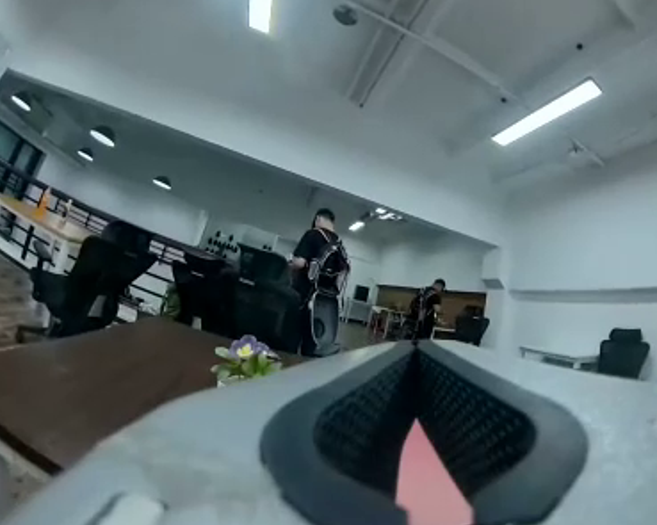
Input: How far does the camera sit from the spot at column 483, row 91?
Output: 216.6 centimeters
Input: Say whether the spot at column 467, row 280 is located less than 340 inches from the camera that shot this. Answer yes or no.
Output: yes
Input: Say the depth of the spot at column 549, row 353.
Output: 217.8 centimeters
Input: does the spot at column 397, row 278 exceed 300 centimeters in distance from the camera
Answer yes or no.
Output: yes
